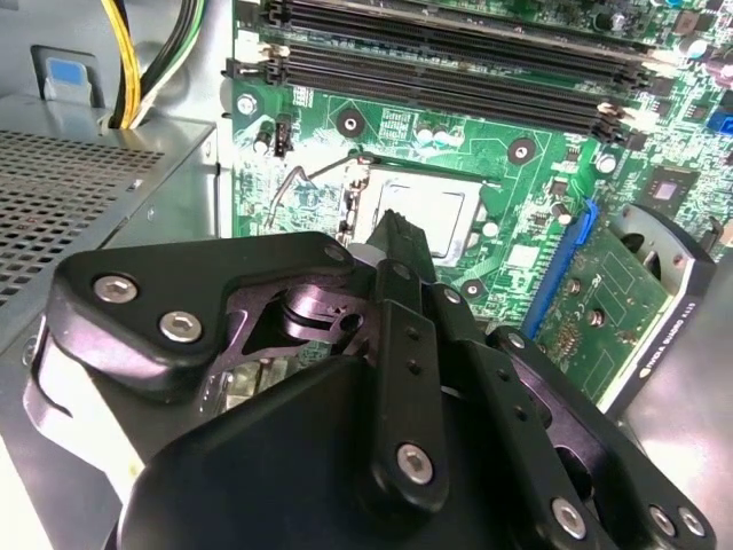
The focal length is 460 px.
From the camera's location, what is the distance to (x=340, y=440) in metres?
0.072

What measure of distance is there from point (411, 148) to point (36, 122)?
5.86 inches

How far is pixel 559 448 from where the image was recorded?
0.348ft

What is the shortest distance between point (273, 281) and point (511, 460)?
2.24 inches

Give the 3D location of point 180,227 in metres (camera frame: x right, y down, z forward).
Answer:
(-0.070, -0.017, 0.172)

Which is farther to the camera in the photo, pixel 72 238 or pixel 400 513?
pixel 72 238

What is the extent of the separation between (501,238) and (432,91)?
0.266 ft

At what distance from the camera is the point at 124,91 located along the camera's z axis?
0.166 meters

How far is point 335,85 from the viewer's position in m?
0.179

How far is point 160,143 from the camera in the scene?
17.4 centimetres

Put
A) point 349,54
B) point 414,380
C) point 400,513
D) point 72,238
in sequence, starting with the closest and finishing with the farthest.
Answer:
point 400,513 → point 414,380 → point 72,238 → point 349,54

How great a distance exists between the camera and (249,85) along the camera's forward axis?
0.183 meters

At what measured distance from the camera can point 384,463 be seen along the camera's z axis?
6.2cm

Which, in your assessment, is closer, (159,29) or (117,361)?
(117,361)

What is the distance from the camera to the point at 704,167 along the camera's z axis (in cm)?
20.0

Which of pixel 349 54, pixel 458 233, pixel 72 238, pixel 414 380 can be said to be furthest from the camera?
pixel 458 233

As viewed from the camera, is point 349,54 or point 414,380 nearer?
point 414,380

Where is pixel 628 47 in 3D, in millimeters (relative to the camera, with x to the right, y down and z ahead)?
(98, -84, 168)

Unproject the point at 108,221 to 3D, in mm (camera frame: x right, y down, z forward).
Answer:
(-70, -14, 123)

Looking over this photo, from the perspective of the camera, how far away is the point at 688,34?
17.1 centimetres

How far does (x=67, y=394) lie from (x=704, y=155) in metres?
0.244

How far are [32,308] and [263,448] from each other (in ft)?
0.206

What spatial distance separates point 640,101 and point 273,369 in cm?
22.2
